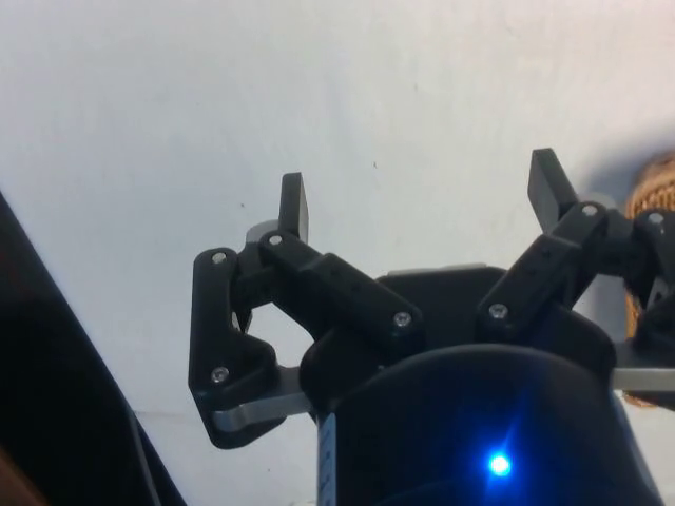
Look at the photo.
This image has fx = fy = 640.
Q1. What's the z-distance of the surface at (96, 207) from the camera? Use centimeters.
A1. 51.8 centimeters

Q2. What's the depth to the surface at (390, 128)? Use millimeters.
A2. 485 millimeters

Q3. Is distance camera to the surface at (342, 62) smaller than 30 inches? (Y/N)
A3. Y

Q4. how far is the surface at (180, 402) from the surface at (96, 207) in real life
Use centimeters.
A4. 26.2 centimeters

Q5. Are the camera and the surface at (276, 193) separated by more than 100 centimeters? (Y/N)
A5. N

